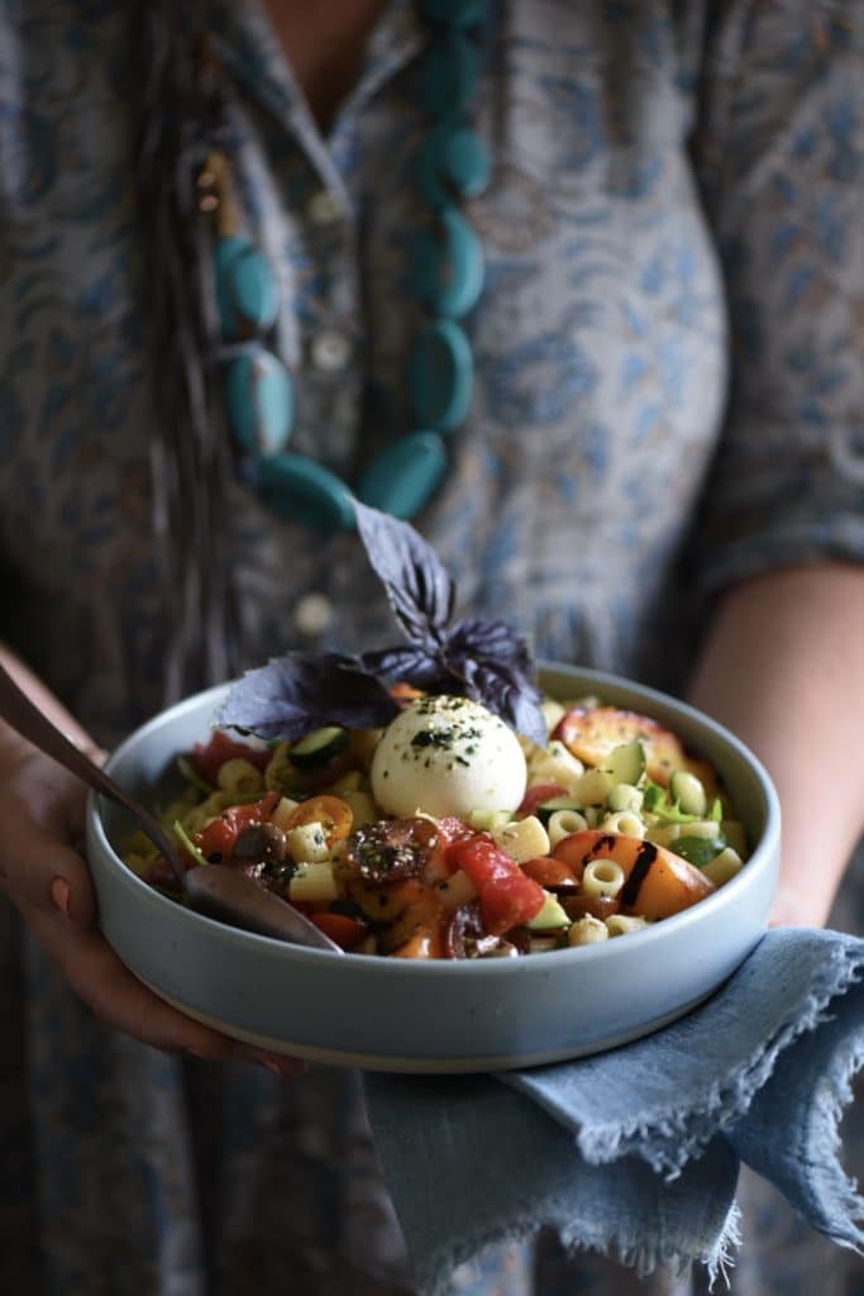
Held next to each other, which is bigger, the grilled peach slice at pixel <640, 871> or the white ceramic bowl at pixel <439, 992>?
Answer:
The white ceramic bowl.
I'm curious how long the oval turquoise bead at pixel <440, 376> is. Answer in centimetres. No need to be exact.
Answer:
5 cm.
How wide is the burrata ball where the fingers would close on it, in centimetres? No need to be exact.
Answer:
5 cm.
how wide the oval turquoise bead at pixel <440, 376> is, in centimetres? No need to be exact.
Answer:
3 cm.
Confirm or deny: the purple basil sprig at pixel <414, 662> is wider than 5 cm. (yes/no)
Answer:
Yes.
